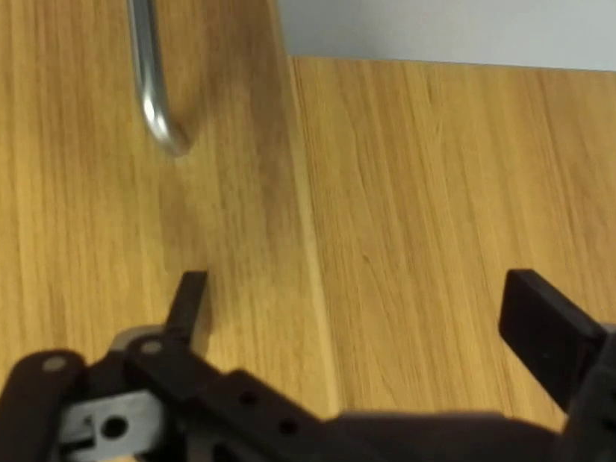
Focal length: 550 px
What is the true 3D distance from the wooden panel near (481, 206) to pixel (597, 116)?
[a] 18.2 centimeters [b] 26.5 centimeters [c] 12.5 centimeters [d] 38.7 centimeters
[a] 18.2 centimeters

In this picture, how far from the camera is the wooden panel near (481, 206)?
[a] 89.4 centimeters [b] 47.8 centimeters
[b] 47.8 centimeters

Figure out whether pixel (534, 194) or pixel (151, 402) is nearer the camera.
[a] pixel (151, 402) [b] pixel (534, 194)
[a] pixel (151, 402)

